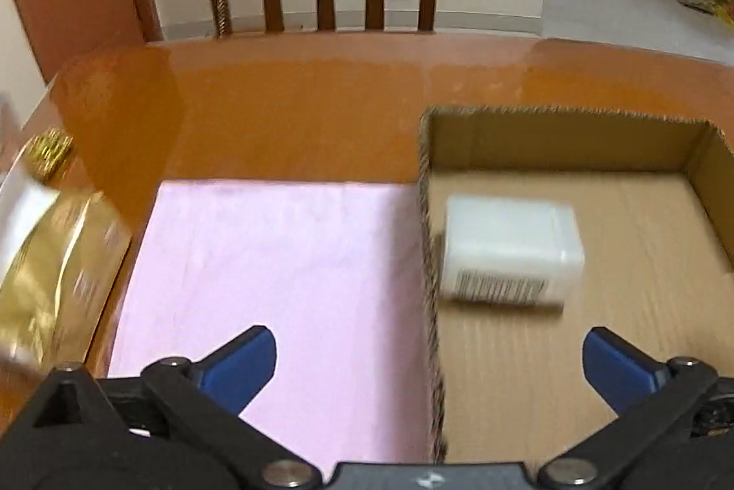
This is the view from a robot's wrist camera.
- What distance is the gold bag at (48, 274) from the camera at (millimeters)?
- About 235 millimeters
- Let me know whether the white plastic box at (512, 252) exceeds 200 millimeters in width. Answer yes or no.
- No
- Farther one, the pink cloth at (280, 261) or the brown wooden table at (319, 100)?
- The brown wooden table
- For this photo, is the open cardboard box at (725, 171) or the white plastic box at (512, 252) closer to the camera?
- The white plastic box
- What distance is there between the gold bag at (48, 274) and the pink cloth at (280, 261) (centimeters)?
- About 16.6 centimeters
